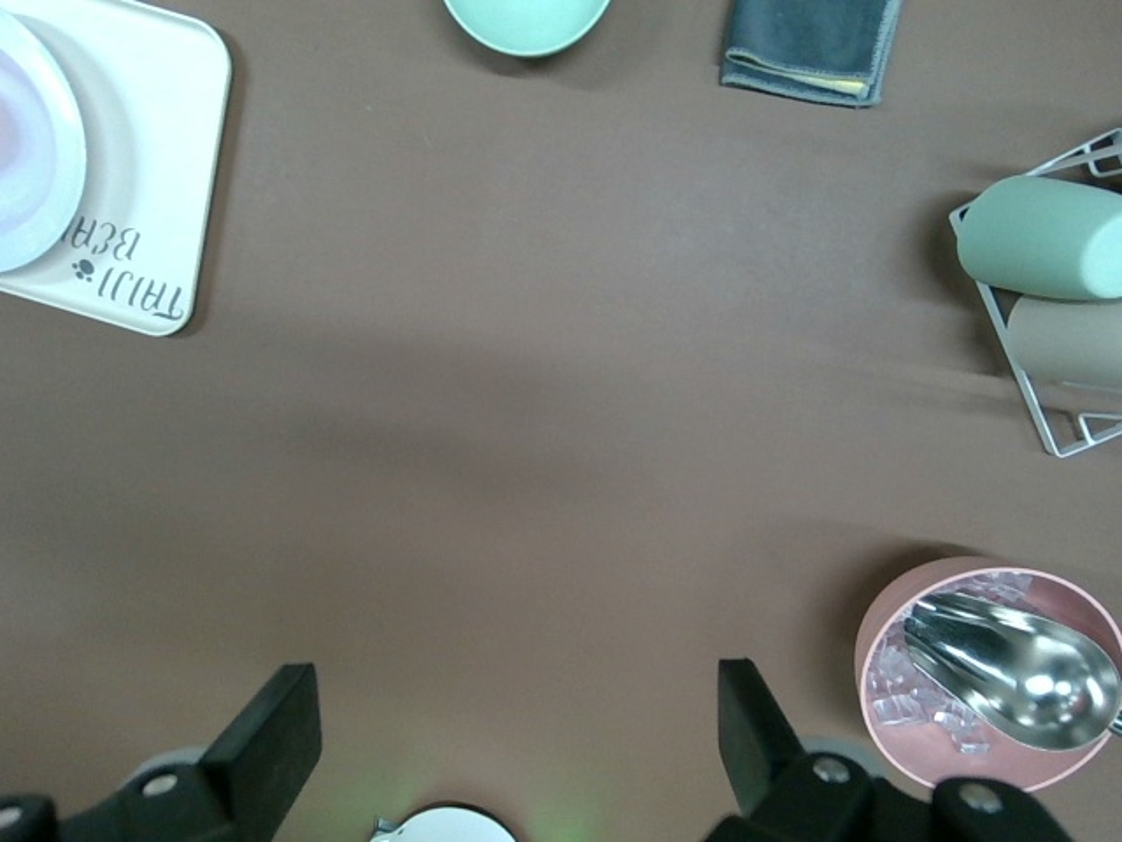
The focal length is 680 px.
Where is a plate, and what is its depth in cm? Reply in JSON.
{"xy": [41, 121], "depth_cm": 57.9}
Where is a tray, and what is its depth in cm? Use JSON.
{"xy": [146, 69], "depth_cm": 56.3}
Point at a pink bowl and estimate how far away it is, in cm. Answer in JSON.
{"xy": [917, 749], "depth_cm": 56.4}
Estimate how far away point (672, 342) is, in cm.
57.7
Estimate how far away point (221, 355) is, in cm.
61.1
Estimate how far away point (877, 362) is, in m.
0.565
